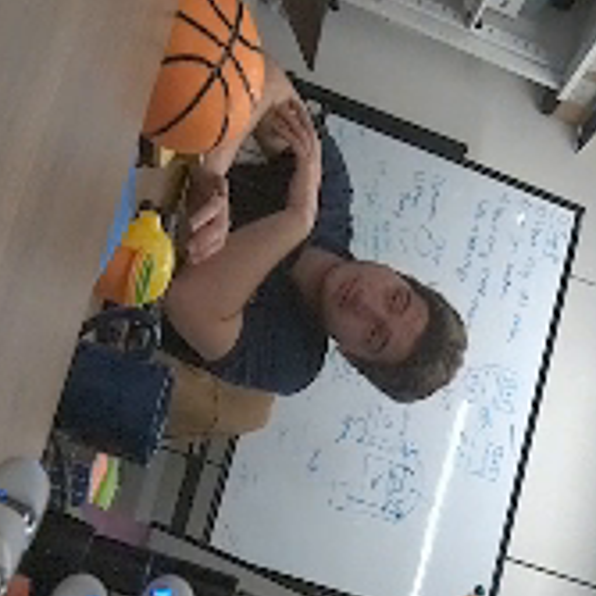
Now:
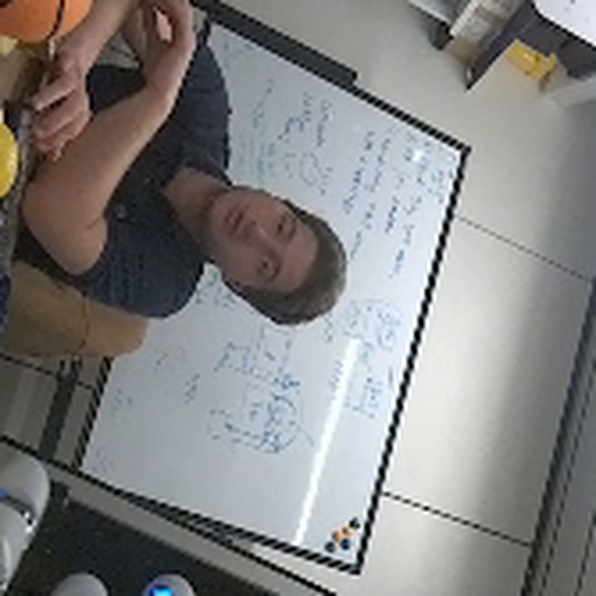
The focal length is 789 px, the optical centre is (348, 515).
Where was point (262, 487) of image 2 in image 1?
[382, 555]
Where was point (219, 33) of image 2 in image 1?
[334, 122]
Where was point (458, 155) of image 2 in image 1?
[572, 215]
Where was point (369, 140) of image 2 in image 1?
[481, 209]
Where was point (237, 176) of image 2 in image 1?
[357, 253]
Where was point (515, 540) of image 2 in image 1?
out of view
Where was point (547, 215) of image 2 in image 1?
out of view
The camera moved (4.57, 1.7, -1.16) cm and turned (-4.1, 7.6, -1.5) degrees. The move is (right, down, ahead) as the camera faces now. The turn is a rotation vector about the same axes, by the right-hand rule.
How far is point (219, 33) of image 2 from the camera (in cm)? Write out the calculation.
Match in image 1: (334, 122)
Lens distortion: small, but non-square pixels can throw off triangulation
Depth ≈ 204.2 cm
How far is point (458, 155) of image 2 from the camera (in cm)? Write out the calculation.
Match in image 1: (572, 215)
Lens distortion: small, but non-square pixels can throw off triangulation
Depth ≈ 224.9 cm
